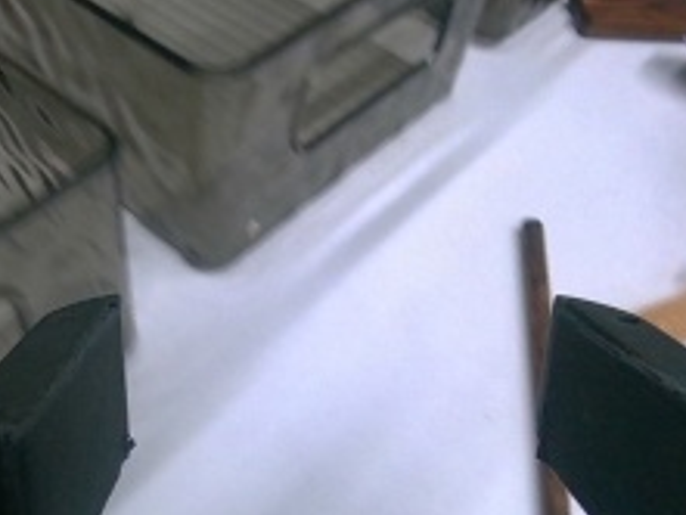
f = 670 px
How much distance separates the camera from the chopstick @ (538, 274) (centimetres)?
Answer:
23.7 cm.
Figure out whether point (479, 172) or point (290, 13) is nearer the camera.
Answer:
Point (479, 172).
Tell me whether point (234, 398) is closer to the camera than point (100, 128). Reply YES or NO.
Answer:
NO.
